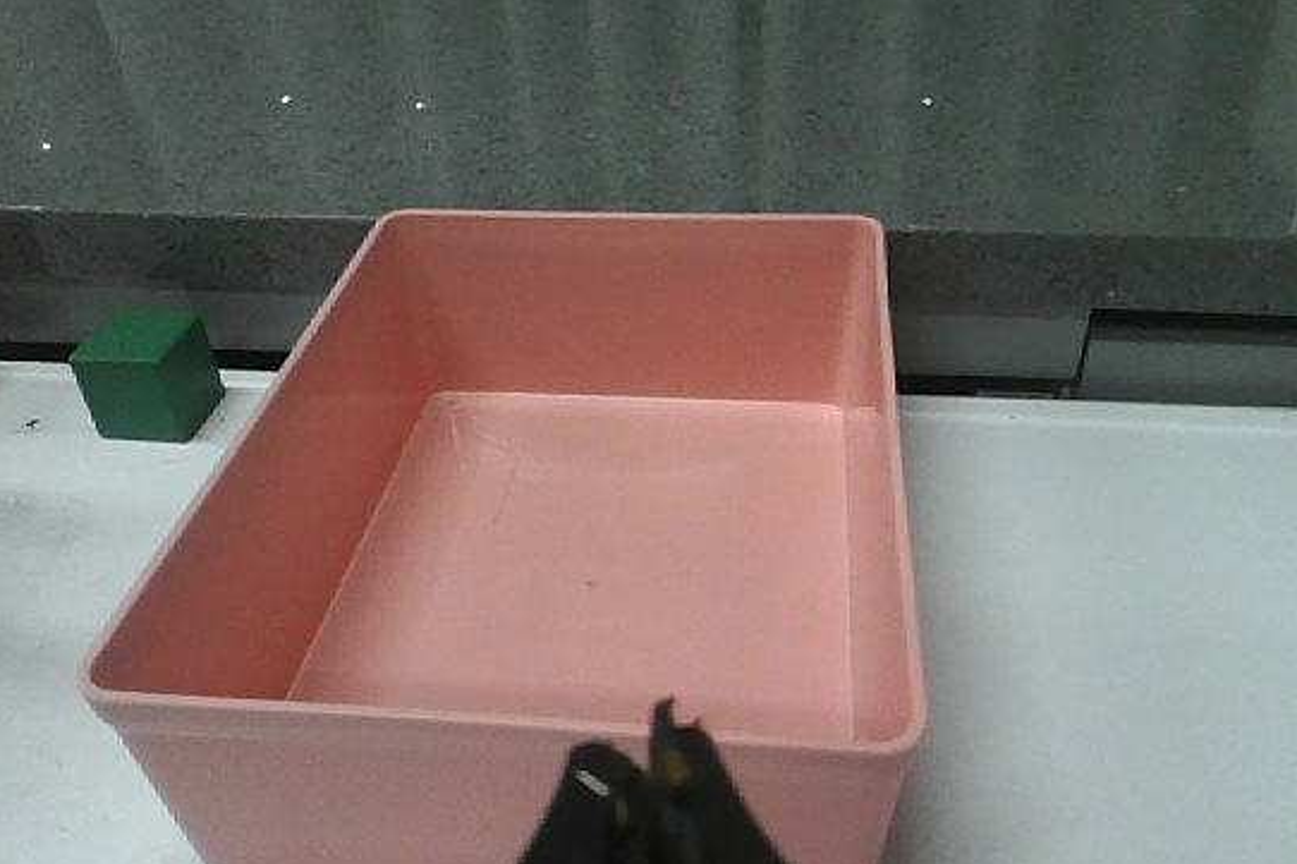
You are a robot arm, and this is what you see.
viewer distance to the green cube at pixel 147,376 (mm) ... 585
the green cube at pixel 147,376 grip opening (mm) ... 63
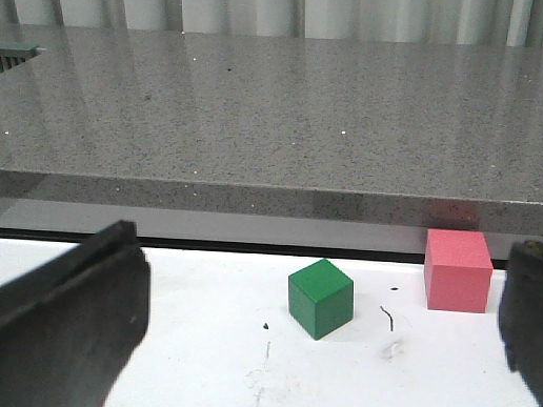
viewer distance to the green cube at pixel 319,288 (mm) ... 502
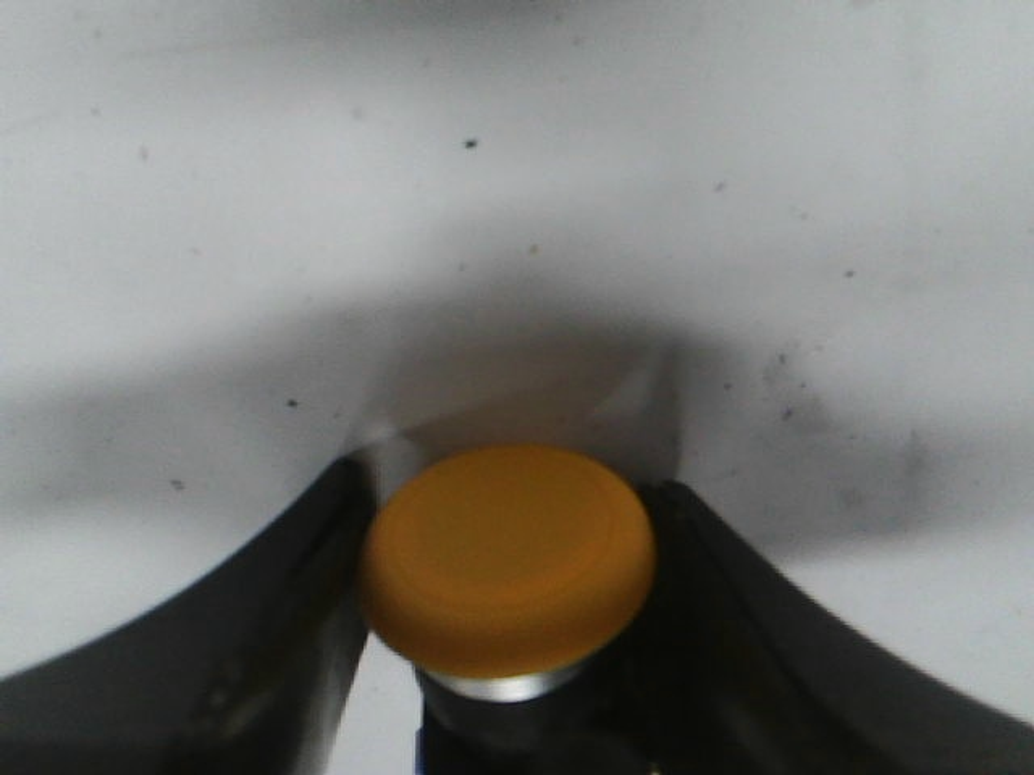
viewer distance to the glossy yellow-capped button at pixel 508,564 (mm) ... 96
